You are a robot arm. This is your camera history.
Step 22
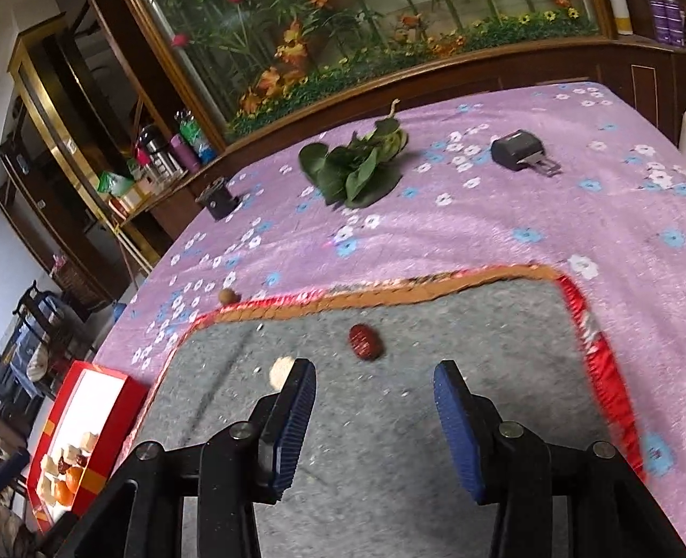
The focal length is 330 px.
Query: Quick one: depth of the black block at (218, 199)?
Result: Approximately 0.59 m.
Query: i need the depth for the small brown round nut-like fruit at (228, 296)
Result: Approximately 0.35 m.
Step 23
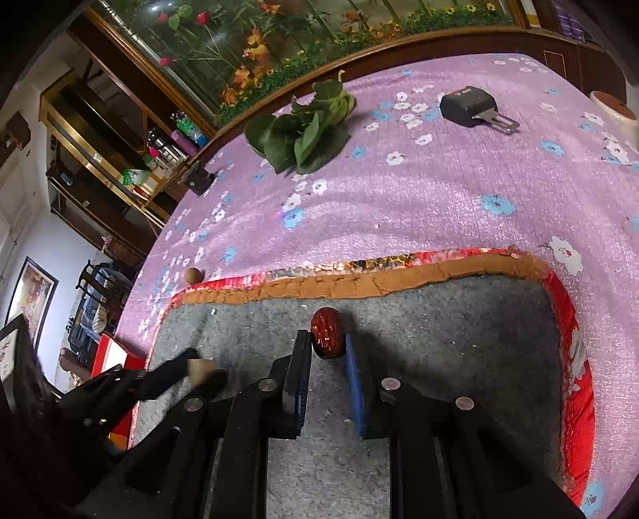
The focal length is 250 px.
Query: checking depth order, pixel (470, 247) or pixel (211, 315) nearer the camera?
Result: Pixel (470, 247).
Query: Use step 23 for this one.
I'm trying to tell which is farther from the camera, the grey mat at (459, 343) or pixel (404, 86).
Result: Pixel (404, 86).
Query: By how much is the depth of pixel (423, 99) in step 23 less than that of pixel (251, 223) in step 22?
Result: 0.28 m.
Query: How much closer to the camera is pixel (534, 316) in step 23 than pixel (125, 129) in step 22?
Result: 1.75 m.
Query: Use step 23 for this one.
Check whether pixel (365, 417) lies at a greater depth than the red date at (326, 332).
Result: No.
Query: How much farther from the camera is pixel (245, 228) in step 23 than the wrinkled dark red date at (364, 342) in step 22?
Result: 0.06 m.
